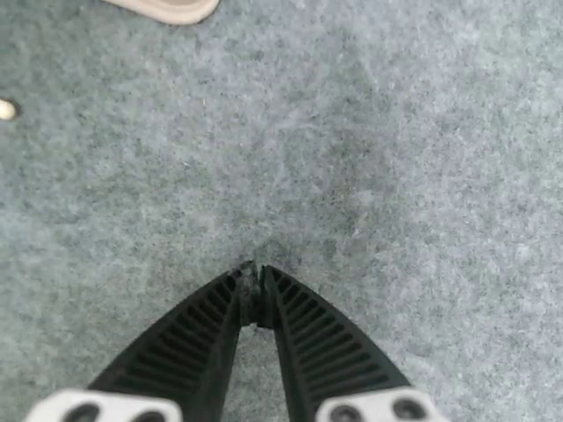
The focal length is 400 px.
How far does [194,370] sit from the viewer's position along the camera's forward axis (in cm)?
8.5

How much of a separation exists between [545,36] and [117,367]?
248 mm

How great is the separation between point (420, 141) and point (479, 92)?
4.4 cm

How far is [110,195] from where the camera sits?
134mm

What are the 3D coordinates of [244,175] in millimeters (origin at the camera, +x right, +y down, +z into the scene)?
(-17, -14, 149)

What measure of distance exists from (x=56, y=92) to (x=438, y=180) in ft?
0.503

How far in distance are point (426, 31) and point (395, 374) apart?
0.525 feet

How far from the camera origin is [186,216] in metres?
0.140

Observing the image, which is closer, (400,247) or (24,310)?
(24,310)

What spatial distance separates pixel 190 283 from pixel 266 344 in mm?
36

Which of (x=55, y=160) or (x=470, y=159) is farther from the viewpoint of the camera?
(x=470, y=159)

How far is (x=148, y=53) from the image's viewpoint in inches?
5.65

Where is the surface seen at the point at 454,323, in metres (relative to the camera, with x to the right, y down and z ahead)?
(0.071, 0.049, 0.173)

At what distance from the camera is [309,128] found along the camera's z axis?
0.160m

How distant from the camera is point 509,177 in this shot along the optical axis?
192 mm

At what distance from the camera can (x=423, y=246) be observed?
0.172 metres

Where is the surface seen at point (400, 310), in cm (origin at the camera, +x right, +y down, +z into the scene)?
(4.6, 4.1, 16.5)

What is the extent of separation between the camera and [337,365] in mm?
87

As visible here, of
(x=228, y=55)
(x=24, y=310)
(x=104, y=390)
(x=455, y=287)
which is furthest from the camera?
(x=455, y=287)

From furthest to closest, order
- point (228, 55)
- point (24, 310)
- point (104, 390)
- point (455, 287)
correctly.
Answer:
point (455, 287), point (228, 55), point (24, 310), point (104, 390)

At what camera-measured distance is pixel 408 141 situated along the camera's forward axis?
0.174 metres

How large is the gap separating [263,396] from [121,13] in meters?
0.146

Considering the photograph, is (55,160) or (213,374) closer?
(213,374)
